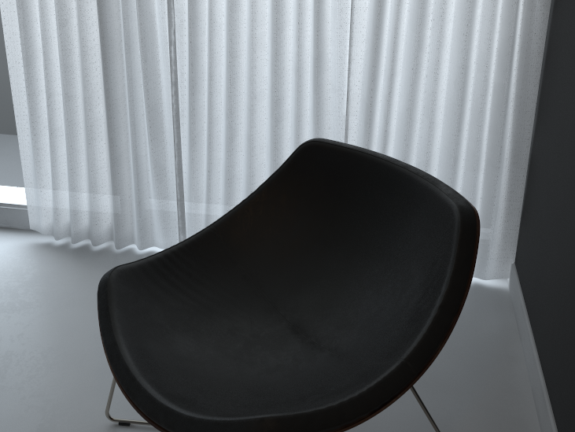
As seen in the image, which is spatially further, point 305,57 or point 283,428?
point 305,57

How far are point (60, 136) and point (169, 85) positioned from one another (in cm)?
50

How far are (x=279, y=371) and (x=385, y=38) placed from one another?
115cm

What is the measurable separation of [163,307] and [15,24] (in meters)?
1.29

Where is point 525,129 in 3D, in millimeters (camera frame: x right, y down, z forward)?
(792, -286, 2267)

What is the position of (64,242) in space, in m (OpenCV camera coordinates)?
(-0.87, 0.10, 2.79)

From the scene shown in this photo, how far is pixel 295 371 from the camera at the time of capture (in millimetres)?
1678

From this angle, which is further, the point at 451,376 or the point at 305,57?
the point at 305,57

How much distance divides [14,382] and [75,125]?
3.05 feet

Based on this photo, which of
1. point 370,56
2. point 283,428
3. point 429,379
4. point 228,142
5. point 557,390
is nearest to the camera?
point 283,428

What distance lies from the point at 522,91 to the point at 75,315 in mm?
1643

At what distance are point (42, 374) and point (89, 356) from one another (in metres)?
0.14

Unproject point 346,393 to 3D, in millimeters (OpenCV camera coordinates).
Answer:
(121, 358, 1459)

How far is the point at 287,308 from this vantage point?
1.84m

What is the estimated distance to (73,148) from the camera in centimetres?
258

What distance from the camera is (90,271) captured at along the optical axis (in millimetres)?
2611

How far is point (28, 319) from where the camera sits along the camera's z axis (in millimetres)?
2343

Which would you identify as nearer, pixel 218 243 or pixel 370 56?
pixel 218 243

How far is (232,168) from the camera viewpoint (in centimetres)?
250

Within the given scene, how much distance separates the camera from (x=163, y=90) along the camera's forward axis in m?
2.45

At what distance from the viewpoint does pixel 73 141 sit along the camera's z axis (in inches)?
101

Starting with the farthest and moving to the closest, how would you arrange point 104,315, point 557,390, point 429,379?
point 429,379
point 557,390
point 104,315

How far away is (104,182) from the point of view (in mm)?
2663
